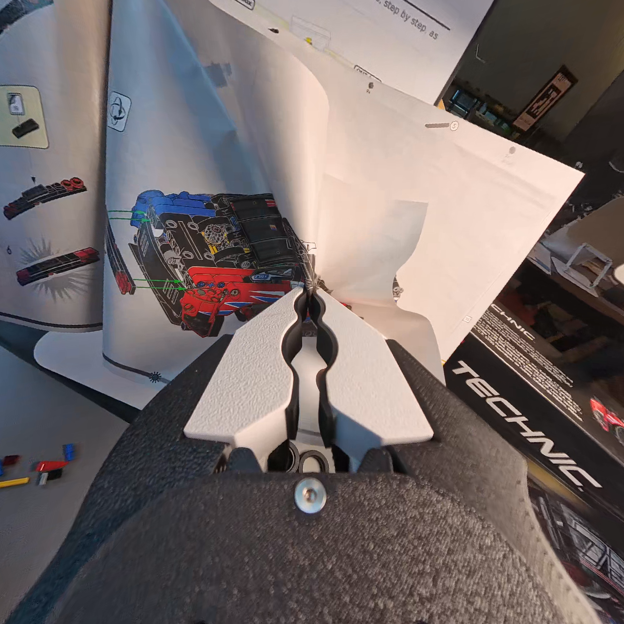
Distance between the spot at column 95, row 373 and the black set box at column 526, row 398 please
Reply in plain English. My estimate is 42.7cm.
How far back from the lens is the black set box at column 526, row 398? Reply in plain English. It's roughly 18.4cm from the lens.
What is the depth value of the large instruction booklet at column 209, row 141? Reply in plain English. Depth: 13.2cm.
delta depth the spot at column 552, row 130 vs the spot at column 179, row 99? Reply in plain English. 216.5cm farther.
Figure out whether the spot at column 33, row 306 or the spot at column 95, row 373 is nearer the camera. Reply in plain English. The spot at column 33, row 306, it seems.
Quick one: depth of the spot at column 594, row 391? Reply in plain English. That's 20.3cm.
Is the camera closer to the spot at column 593, row 528 than to the spot at column 118, row 352? Return a boolean. False
Estimate how far the spot at column 179, row 99 lies from the large instruction booklet at column 209, row 141 in the physical scene. Reply in plain English. Close to 2.2cm.
